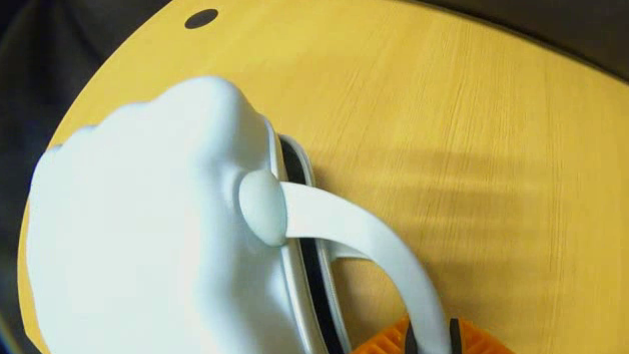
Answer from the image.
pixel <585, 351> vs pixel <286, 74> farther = pixel <286, 74>
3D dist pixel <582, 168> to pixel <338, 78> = 31 cm
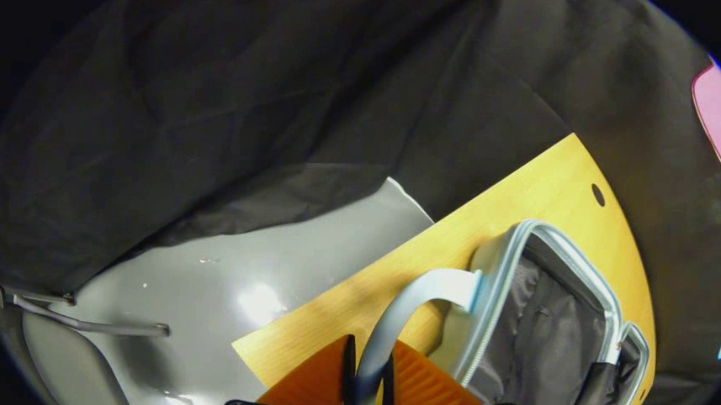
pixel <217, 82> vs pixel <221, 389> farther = pixel <221, 389>
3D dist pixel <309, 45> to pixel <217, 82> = 15 cm
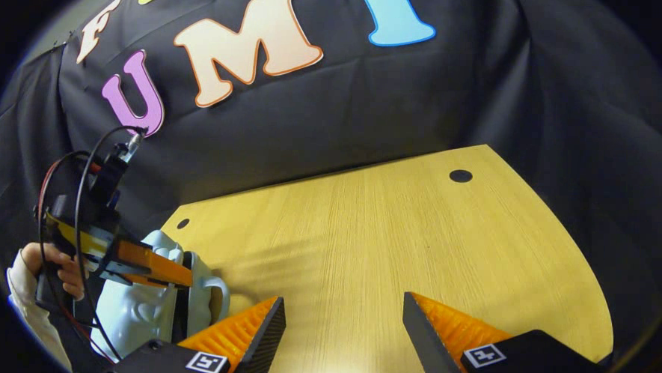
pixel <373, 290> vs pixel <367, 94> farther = pixel <367, 94>
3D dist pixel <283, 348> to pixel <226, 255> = 30 cm
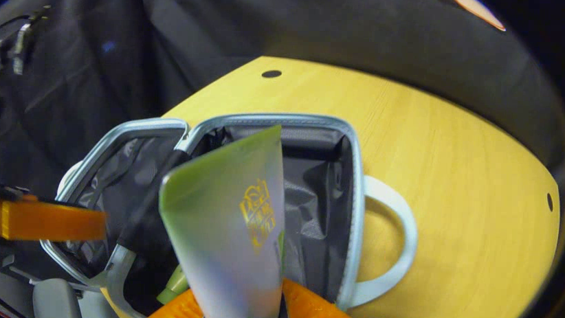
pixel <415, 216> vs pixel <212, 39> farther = pixel <212, 39>
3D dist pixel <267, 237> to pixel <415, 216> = 27 cm
